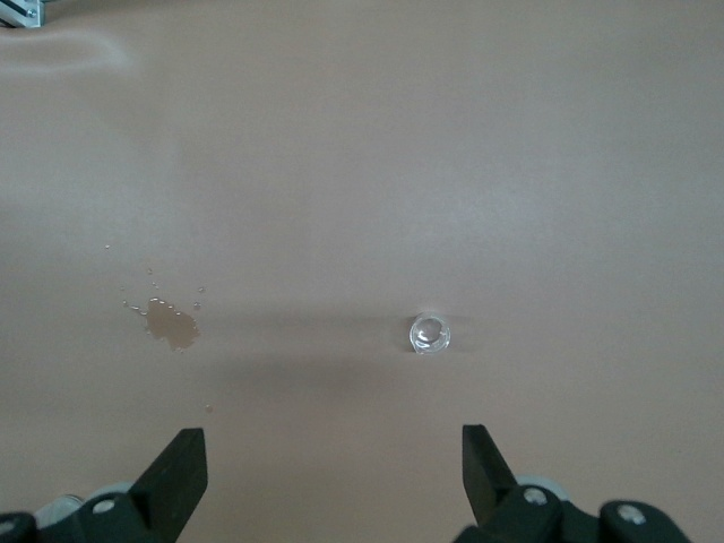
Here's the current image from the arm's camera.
The camera is separated from point (499, 367) by six hundred five millimetres.
In camera coordinates, point (143, 155) has a depth of six hundred forty-one millimetres.
Point (208, 410) lies at roughly six hundred fifty-one millimetres from the camera.
Measured from the camera, point (246, 242) is six hundred thirty-two millimetres away.
From where the picture was taken, point (87, 276) is about six hundred sixty millimetres away.
The camera is separated from point (223, 306) by six hundred forty millimetres.
